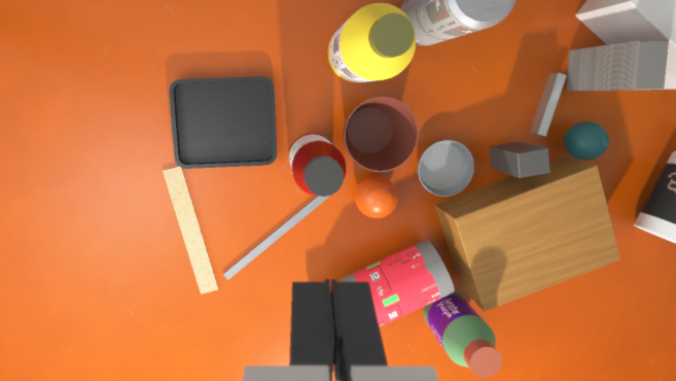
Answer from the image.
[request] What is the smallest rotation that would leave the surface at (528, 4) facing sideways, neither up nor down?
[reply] 90°
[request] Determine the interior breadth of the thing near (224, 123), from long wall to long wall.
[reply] 3 in
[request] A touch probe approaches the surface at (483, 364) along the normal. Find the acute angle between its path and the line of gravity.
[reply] 0°
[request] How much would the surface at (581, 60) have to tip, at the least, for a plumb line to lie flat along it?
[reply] 0°
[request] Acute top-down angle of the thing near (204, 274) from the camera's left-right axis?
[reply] 77°
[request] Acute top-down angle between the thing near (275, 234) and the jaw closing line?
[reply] 40°
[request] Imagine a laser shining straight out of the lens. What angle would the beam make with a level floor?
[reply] 75°
